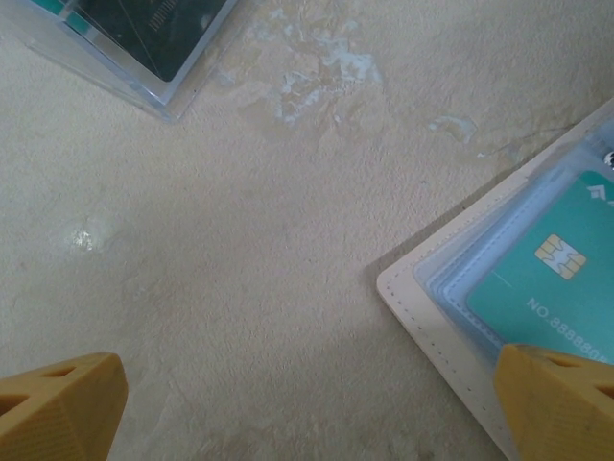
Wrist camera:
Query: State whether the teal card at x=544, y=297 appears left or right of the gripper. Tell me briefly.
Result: Right for the teal card at x=544, y=297.
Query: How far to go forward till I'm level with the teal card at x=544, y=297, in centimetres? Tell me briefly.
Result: About 1.5 centimeters along the axis.
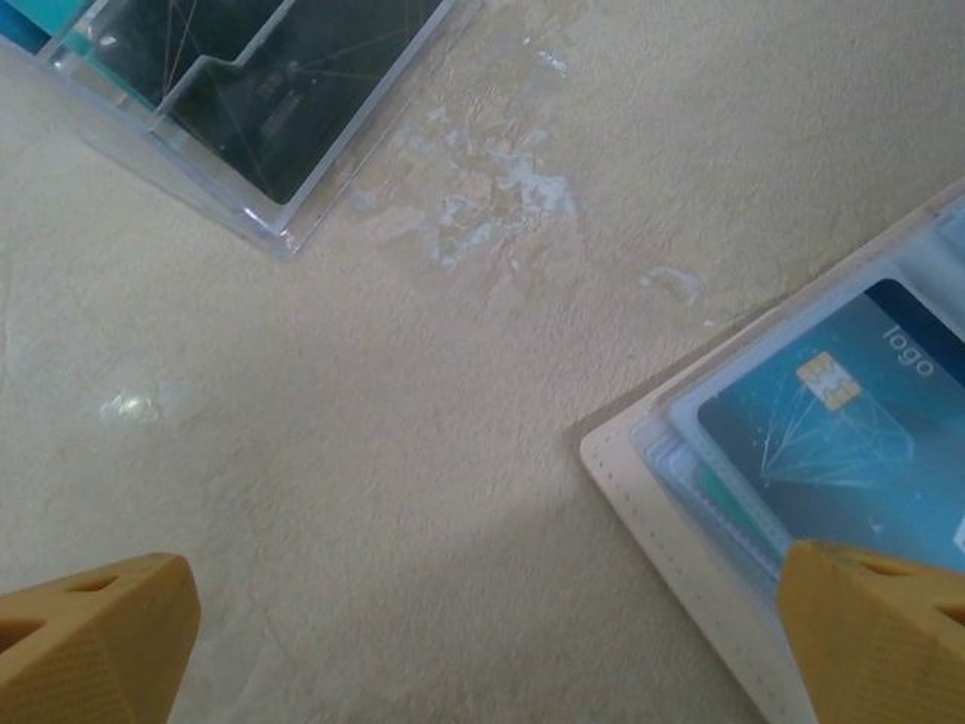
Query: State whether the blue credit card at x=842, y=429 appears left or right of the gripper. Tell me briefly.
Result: Right for the blue credit card at x=842, y=429.
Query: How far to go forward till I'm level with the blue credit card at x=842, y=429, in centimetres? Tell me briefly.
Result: About 3.2 centimeters along the axis.
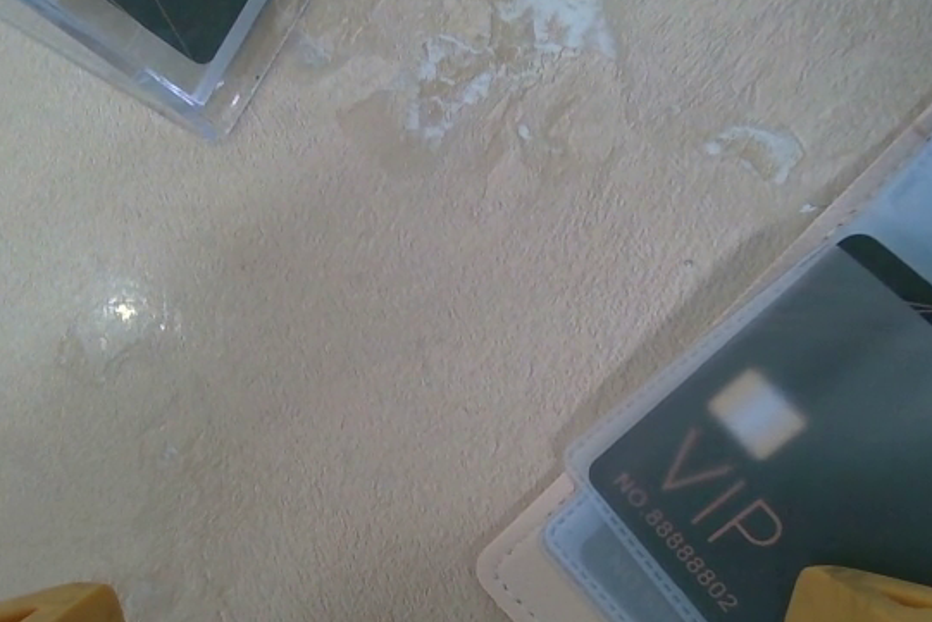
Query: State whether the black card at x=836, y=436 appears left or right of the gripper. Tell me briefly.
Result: Right for the black card at x=836, y=436.
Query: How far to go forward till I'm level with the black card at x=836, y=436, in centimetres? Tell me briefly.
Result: About 1.2 centimeters along the axis.
